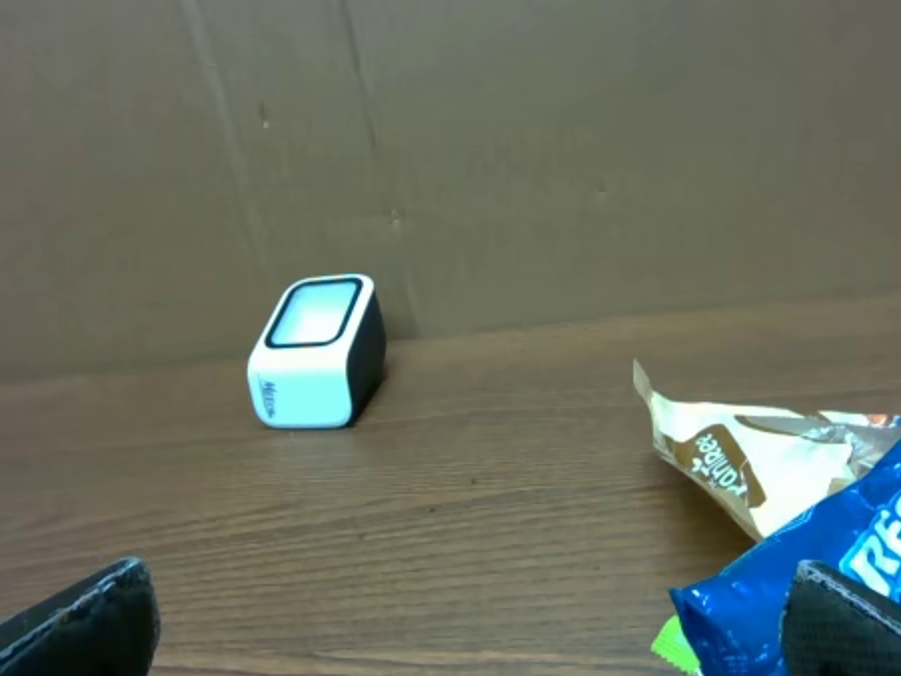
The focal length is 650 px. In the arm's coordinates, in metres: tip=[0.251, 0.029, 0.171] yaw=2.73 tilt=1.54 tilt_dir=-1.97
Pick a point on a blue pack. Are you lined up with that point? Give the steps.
Blue pack: pixel (888, 545)
Spot straight below the gripper: below the picture
Error right in the picture ≈ 0.126 m
Error up in the picture ≈ 0.097 m
Picture right, in the arm's axes = (cos(yaw), sin(yaw)) = (cos(2.73), sin(2.73)) = (-0.916, 0.400)
Picture up, in the arm's axes = (-sin(yaw), cos(yaw)) = (-0.400, -0.916)
Move = error right * picture right + error up * picture up = 0.126 * (-0.916, 0.400) + 0.097 * (-0.400, -0.916) = (-0.154, -0.038) m
Target = tip + move = (0.251, 0.029) + (-0.154, -0.038) = (0.097, -0.009) m
Length of the move = sqrt((-0.154)^2 + (-0.038)^2) = 0.159 m
Lined up (within 0.02 m)? 0.159 >= 0.02, so no
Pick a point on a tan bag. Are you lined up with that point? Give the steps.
Tan bag: pixel (726, 451)
Spot straight below the gripper: below the picture
Error right in the picture ≈ 0.110 m
Error up in the picture ≈ 0.211 m
Picture right, in the arm's axes = (cos(yaw), sin(yaw)) = (cos(2.73), sin(2.73)) = (-0.916, 0.400)
Picture up, in the arm's axes = (-sin(yaw), cos(yaw)) = (-0.400, -0.916)
Move = error right * picture right + error up * picture up = 0.110 * (-0.916, 0.400) + 0.211 * (-0.400, -0.916) = (-0.185, -0.149) m
Target = tip + move = (0.251, 0.029) + (-0.185, -0.149) = (0.066, -0.120) m
Length of the move = sqrt((-0.185)^2 + (-0.149)^2) = 0.238 m
Lined up (within 0.02 m)? 0.238 >= 0.02, so no
